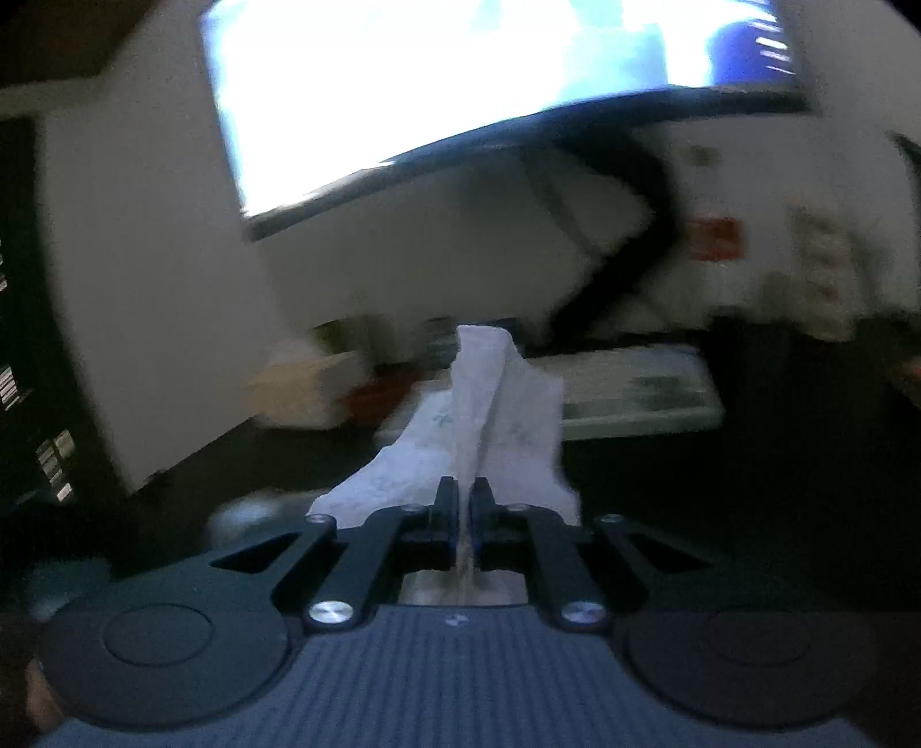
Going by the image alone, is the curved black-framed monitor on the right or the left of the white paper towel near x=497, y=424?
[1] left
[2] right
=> [1]
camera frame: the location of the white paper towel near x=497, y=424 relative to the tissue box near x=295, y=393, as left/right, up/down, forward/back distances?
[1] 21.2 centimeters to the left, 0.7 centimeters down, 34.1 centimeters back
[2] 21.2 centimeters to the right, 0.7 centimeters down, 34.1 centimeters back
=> [2]
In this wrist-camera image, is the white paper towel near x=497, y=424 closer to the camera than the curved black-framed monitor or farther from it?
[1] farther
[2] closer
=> [2]
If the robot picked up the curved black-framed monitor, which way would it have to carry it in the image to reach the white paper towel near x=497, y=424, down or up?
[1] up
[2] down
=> [2]
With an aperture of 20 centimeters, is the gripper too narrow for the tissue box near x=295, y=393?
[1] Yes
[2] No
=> [2]
